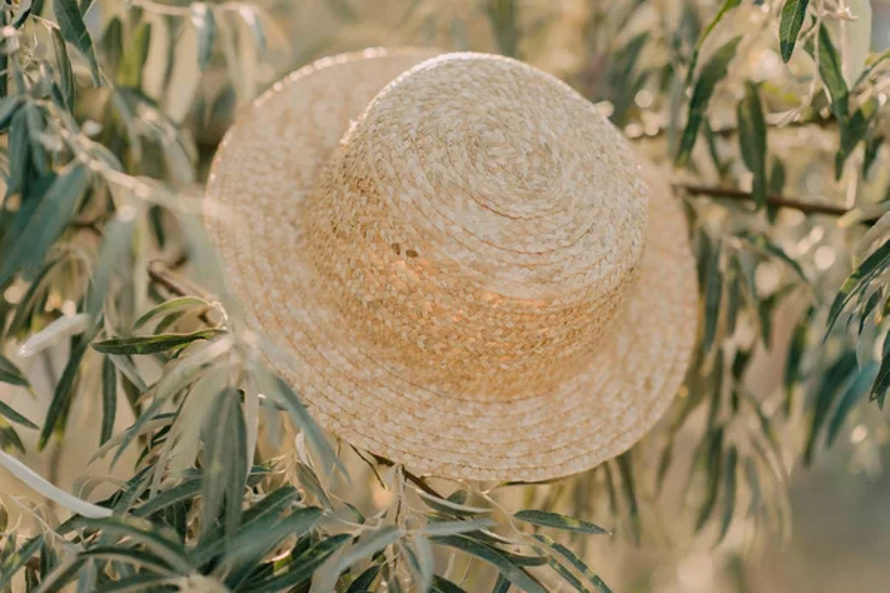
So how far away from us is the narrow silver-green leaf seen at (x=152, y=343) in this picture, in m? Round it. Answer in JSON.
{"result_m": 0.81}
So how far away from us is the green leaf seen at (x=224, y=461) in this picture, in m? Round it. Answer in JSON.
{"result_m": 0.72}
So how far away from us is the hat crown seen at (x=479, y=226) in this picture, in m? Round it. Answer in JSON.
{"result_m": 0.84}
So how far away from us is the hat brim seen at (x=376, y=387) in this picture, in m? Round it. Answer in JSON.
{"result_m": 0.87}
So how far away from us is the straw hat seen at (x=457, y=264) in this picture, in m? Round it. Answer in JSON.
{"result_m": 0.83}
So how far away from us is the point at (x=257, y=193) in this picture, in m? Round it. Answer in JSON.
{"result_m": 0.93}
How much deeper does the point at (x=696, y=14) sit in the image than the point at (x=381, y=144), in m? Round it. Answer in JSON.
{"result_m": 0.31}
